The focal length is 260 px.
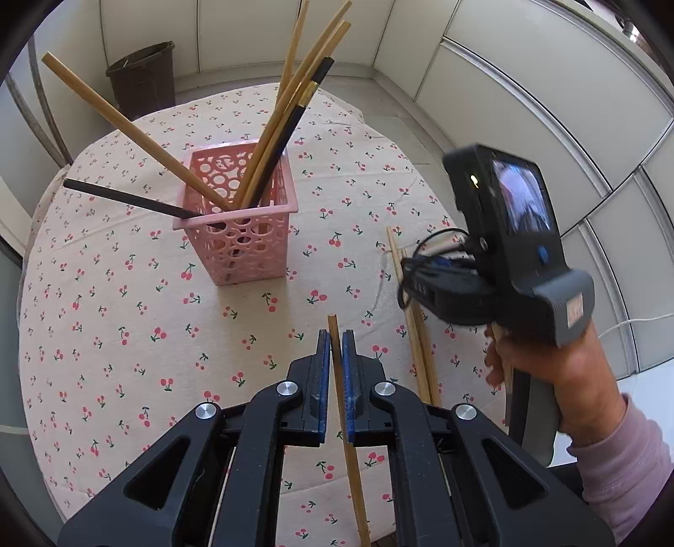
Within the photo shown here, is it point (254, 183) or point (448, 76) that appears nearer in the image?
point (254, 183)

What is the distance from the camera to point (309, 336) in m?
0.222

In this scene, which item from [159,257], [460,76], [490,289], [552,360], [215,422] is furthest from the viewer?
[460,76]

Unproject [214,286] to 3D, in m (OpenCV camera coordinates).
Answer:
(-0.115, 0.011, 0.224)

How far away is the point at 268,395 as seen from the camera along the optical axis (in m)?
0.069

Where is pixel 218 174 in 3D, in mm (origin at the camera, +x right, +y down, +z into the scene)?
(-98, -83, 188)

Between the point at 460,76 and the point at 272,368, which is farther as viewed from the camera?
the point at 460,76

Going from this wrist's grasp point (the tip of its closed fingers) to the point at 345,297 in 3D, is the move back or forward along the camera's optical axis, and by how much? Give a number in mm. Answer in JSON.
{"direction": "forward", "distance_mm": 114}

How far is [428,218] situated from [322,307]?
7.09 inches

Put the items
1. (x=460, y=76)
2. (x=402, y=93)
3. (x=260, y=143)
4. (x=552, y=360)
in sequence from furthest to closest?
(x=402, y=93), (x=460, y=76), (x=260, y=143), (x=552, y=360)

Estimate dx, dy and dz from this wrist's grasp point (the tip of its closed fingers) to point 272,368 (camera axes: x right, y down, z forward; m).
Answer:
(-0.054, 0.044, 0.073)

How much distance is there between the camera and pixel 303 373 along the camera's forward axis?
85 mm

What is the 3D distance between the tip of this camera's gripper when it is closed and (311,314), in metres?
0.103

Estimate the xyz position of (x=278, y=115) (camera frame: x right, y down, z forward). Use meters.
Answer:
(-0.039, -0.107, 0.148)

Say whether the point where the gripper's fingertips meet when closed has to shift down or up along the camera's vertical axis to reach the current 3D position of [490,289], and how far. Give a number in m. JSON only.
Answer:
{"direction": "up", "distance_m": 0.027}

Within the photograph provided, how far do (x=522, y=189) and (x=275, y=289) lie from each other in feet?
0.698

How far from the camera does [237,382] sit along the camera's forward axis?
19.2 centimetres

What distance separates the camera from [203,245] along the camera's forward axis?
6.38 inches

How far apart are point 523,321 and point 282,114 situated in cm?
18.8

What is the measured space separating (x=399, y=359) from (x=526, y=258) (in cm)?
15.3

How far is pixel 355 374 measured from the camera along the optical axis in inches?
3.25

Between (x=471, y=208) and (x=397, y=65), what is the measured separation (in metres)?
1.135

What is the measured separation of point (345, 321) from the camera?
23.4cm

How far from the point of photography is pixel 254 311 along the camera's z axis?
8.74 inches

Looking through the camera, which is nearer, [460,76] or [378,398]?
[378,398]

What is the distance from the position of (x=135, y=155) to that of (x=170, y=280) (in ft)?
0.761

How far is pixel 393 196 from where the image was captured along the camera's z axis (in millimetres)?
314
